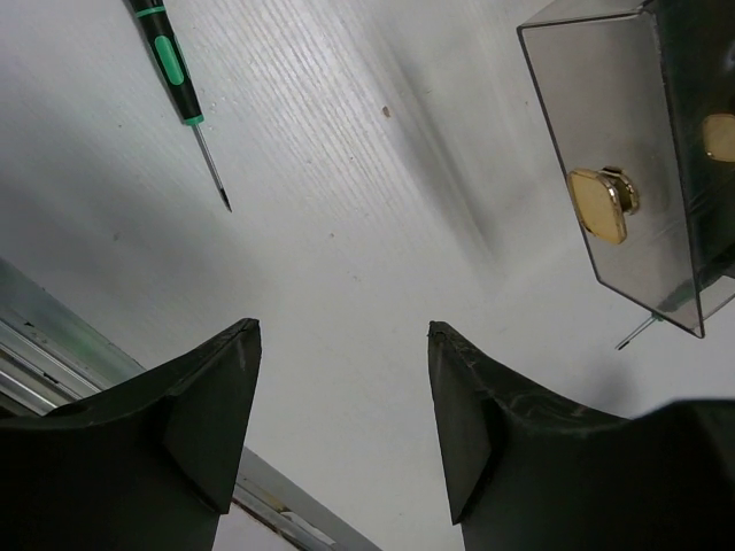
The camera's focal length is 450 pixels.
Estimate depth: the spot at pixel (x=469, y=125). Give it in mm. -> Approximately 287mm.
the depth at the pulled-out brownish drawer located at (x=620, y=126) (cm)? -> Somewhere near 17.4cm.
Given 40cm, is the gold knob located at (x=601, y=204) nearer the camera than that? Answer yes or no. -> Yes
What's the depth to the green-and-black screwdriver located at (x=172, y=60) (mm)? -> That's 206mm.
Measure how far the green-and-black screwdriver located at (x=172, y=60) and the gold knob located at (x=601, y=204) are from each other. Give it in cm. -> roughly 20.3cm
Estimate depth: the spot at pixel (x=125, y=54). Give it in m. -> 0.208m or so.
